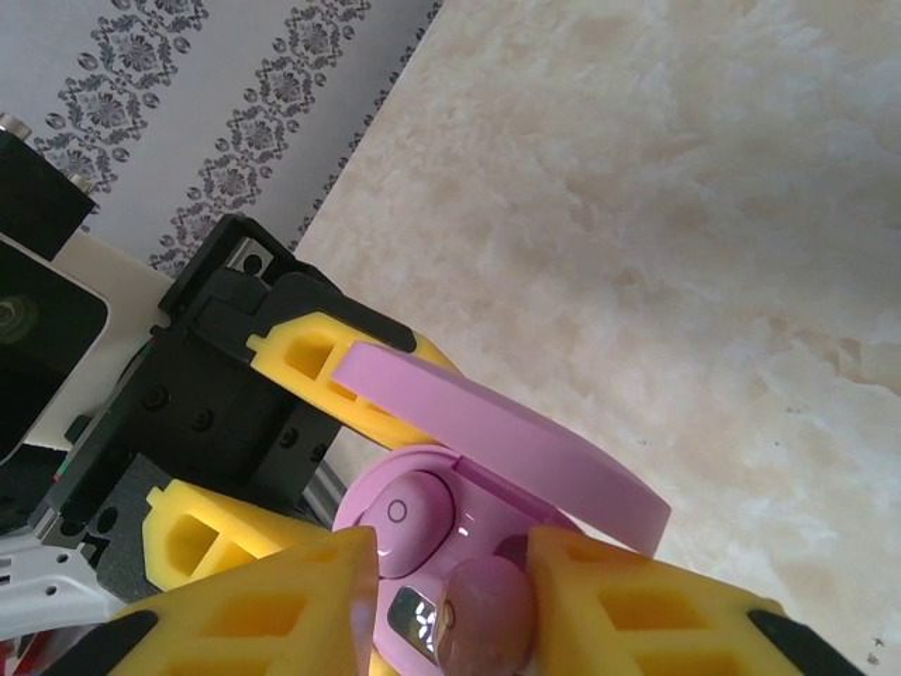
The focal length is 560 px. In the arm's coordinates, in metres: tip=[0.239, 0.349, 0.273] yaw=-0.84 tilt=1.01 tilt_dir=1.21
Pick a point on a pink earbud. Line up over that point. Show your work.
Pink earbud: at (486, 609)
Where the gripper would land: (483, 554)
Error right in the picture ≈ 0.010 m
Error up in the picture ≈ -0.007 m
Picture right, in the arm's axes = (cos(yaw), sin(yaw)) = (cos(-0.84), sin(-0.84)) = (0.667, -0.745)
Picture up, in the arm's axes = (-sin(yaw), cos(yaw)) = (0.745, 0.667)
Move = error right × picture right + error up × picture up = 0.010 × (0.667, -0.745) + (-0.007) × (0.745, 0.667) = (0.001, -0.012) m
Target = tip + move = (0.239, 0.349) + (0.001, -0.012) = (0.240, 0.337) m
Length of the move = √(0.001² + (-0.012)²) = 0.012 m
Lined up to begin with (within 0.02 m)? 0.012 < 0.02, so yes
